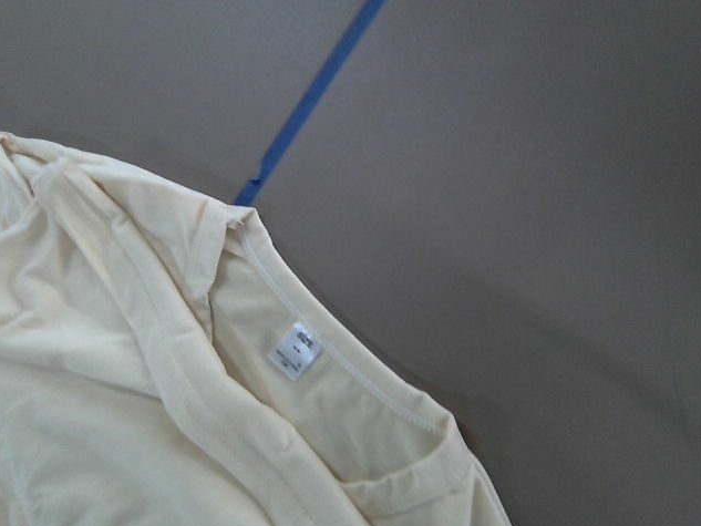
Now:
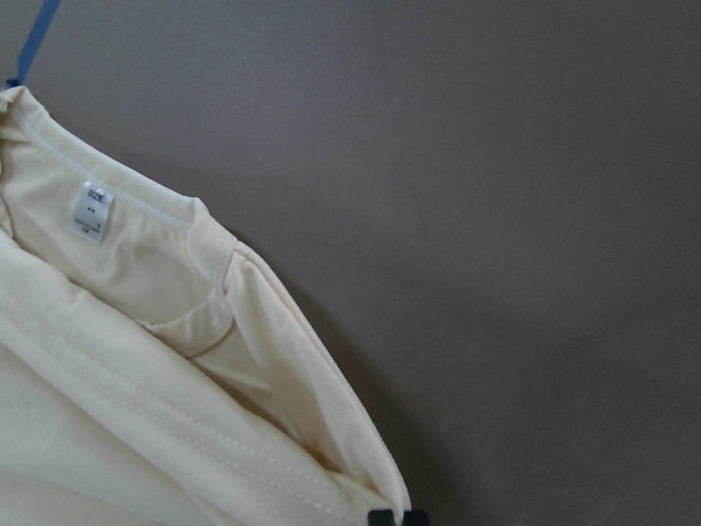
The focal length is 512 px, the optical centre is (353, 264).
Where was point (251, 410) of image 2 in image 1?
out of view
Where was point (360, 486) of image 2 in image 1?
out of view
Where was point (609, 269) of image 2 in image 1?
out of view
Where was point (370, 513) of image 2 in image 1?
out of view
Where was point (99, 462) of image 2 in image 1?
out of view
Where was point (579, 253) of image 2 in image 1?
out of view
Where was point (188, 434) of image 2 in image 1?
out of view
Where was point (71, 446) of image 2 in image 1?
out of view
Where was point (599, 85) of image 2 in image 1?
out of view
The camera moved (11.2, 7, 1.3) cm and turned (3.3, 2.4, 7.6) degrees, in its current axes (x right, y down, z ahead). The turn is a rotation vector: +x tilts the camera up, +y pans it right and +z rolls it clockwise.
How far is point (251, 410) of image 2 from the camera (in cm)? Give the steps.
In image 1: out of view, so can't triangulate
Depth ≈ 20.3 cm
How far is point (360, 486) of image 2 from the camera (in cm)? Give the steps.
In image 1: out of view, so can't triangulate
Depth ≈ 16.3 cm
